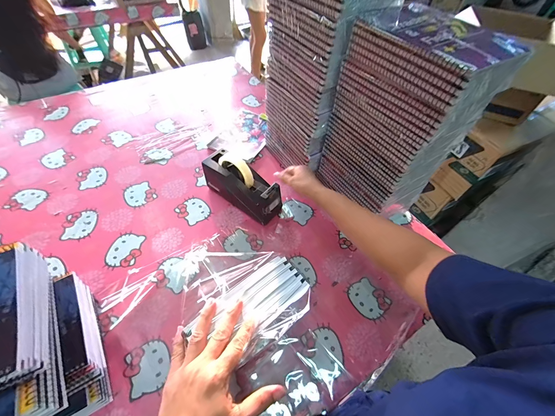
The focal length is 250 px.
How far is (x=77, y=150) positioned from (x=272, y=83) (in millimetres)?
608

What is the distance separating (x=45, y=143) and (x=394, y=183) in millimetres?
972

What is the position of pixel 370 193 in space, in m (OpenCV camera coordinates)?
(0.197, -0.031, 0.534)

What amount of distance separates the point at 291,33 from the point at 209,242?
46.0cm

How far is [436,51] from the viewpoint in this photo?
0.318 meters

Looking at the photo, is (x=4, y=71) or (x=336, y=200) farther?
(x=4, y=71)

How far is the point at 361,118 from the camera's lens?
46.3cm

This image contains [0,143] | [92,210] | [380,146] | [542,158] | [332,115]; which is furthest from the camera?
[542,158]

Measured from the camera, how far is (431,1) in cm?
164.0

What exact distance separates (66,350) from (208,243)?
0.952 ft

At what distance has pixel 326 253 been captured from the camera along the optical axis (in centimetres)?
58.4

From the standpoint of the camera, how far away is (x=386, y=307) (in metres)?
0.512

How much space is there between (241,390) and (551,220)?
1.358 meters

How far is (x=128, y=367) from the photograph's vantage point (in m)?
0.435

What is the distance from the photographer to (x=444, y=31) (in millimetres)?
356

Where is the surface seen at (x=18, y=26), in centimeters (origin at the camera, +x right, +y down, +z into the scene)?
(-111.9, -78.4, 109.2)

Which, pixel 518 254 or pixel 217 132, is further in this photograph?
pixel 518 254

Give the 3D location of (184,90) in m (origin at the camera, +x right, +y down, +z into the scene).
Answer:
(-0.351, -0.446, 0.957)

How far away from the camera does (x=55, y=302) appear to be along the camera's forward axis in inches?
15.17

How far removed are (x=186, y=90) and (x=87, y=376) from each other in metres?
0.914

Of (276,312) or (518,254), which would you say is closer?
(276,312)

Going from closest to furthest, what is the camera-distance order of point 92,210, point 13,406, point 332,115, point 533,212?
point 13,406 < point 332,115 < point 92,210 < point 533,212

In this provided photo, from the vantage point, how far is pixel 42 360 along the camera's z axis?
28.6cm
